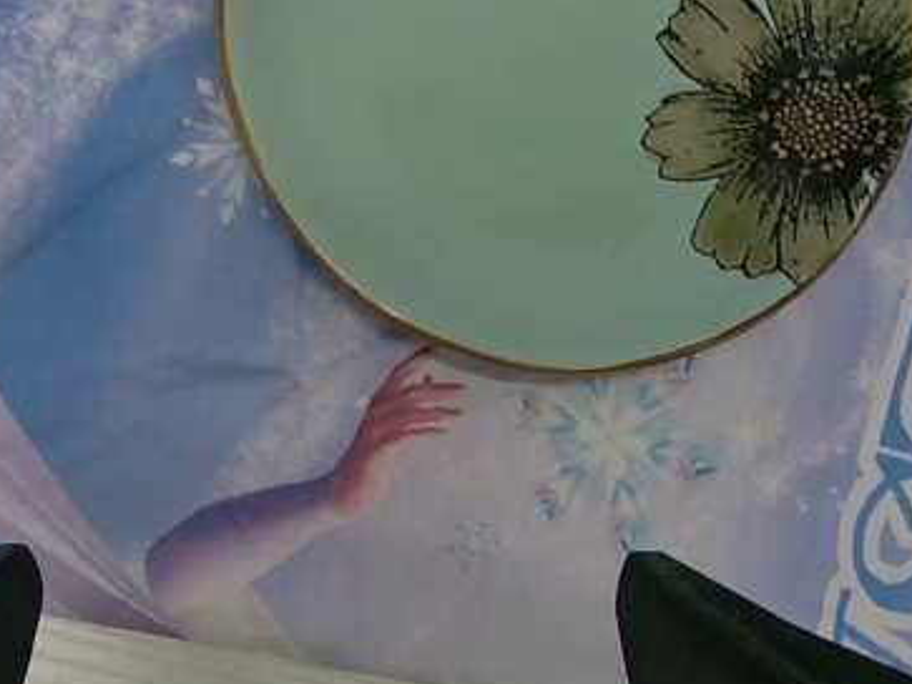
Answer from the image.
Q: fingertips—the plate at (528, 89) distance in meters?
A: around 0.183 m
